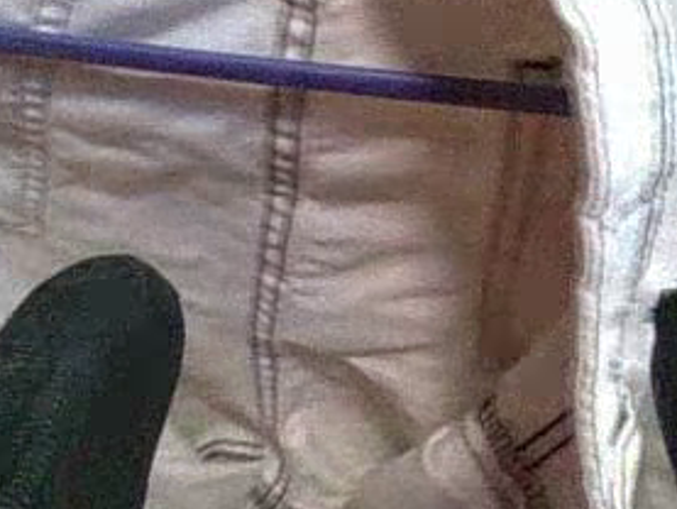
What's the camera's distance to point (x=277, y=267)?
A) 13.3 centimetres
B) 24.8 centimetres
B
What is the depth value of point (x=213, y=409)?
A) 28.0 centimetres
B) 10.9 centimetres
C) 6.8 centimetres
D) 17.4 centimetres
A
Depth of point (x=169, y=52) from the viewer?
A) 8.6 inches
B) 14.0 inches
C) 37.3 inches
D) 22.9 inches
A
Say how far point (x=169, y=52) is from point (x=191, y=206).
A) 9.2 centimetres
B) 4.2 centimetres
B
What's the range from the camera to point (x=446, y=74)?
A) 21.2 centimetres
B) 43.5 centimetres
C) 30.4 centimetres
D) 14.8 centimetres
A
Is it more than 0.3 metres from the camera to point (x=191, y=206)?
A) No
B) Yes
A
